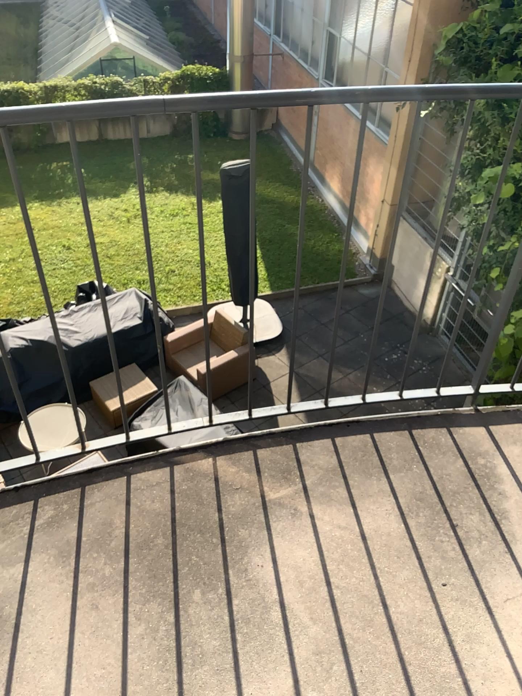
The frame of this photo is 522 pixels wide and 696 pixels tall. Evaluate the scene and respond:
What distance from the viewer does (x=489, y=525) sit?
63.7 inches

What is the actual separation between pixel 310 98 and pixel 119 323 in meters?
0.71

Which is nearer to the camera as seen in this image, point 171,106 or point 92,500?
point 171,106

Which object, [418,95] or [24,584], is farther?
[24,584]

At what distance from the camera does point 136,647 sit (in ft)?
4.41

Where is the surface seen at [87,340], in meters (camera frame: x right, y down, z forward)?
(-0.45, -0.02, 1.51)

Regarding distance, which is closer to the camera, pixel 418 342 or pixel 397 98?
pixel 397 98

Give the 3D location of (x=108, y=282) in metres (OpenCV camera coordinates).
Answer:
(-0.42, -0.17, 1.58)

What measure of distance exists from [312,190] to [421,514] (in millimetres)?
940

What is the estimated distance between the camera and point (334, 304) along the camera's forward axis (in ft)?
5.55

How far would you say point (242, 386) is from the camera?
179 cm

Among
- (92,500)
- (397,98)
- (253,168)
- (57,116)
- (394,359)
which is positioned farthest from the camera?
(394,359)

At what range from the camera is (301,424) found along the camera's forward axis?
1.86m

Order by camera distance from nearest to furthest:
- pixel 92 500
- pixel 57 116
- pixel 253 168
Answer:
pixel 57 116
pixel 253 168
pixel 92 500

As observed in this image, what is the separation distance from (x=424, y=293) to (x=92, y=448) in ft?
3.53

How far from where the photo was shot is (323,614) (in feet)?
4.64

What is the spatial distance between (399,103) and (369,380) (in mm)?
811

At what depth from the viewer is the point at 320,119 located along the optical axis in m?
1.33

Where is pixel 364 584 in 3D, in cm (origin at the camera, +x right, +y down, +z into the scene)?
(26, 60, 148)

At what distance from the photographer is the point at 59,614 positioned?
54.9 inches

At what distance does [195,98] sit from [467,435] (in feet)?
4.28

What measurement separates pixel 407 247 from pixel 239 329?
51 centimetres

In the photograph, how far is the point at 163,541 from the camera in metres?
1.54
